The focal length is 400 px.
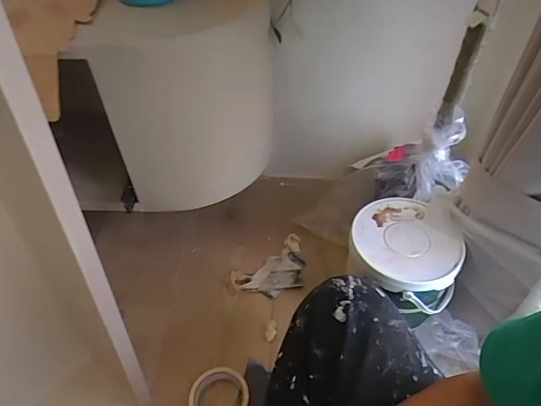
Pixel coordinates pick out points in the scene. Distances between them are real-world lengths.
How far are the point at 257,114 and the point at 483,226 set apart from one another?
0.524 metres

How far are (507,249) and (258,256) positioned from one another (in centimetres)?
47.7

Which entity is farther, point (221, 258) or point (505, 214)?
point (221, 258)

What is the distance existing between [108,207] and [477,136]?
758 millimetres

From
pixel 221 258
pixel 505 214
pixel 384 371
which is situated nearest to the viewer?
pixel 384 371

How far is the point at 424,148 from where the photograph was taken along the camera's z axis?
756mm

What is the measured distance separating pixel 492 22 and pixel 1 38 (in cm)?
61.4

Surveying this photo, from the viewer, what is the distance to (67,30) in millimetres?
509

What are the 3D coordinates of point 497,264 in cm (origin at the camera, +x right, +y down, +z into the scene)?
(33.3, 9.0, 59.0)

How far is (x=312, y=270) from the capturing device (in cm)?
84.5

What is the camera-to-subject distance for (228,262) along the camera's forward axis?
895 mm

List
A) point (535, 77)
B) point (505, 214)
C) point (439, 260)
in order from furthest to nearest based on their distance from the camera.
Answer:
point (439, 260)
point (505, 214)
point (535, 77)

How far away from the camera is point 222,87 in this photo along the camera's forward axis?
2.416 feet

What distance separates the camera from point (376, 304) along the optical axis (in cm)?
53.4

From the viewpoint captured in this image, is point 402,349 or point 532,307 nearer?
point 402,349

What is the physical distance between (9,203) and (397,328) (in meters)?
0.503

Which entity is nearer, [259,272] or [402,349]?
[402,349]

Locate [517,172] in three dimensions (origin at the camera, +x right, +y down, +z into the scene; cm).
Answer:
(29.8, -3.7, 48.7)

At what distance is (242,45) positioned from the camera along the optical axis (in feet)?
2.088

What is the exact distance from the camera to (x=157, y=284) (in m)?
0.819

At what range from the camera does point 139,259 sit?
820mm

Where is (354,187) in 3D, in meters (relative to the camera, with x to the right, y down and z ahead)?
(0.175, -0.032, 0.842)

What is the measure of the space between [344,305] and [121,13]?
51.5cm
